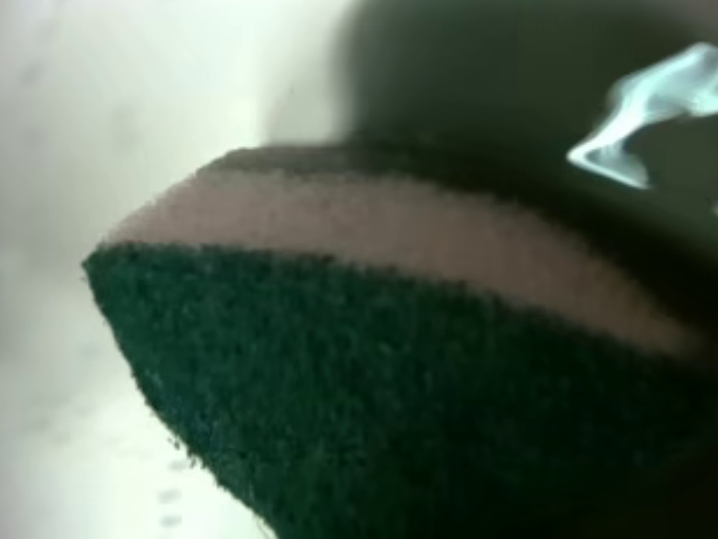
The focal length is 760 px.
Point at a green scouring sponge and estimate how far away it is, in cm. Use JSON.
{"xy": [423, 379], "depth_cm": 6.3}
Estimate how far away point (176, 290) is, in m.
0.070
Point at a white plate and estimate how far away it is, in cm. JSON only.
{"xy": [59, 22], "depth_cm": 10.1}
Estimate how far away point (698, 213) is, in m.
0.072
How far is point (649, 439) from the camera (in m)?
0.064
